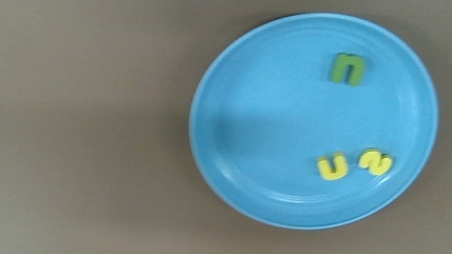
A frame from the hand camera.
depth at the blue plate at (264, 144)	36.5 centimetres
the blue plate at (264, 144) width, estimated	19.3 centimetres
